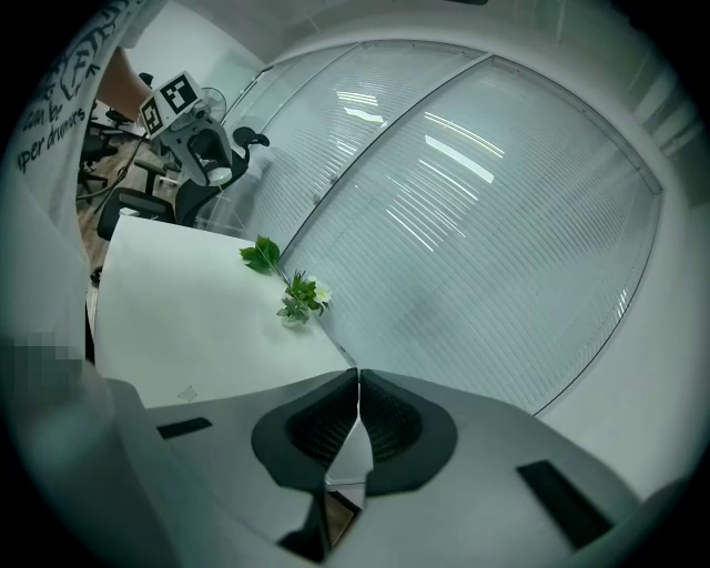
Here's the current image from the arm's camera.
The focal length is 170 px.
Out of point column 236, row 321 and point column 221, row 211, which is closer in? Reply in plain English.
Between point column 221, row 211 and point column 236, row 321, the nearer to the camera turns out to be point column 236, row 321.
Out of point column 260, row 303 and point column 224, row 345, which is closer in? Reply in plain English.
Between point column 224, row 345 and point column 260, row 303, the nearer to the camera turns out to be point column 224, row 345.
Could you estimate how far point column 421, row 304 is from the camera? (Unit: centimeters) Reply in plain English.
The scene depth at point column 421, row 304 is 50.2 cm.
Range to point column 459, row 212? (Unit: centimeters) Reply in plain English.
In camera coordinates, point column 459, row 212 has a depth of 45.5 cm.
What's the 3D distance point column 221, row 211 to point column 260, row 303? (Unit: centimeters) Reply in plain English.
The distance of point column 221, row 211 from point column 260, row 303 is about 139.3 cm.
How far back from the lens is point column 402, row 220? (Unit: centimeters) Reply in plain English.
Looking through the camera, point column 402, row 220 is about 53.5 cm away.
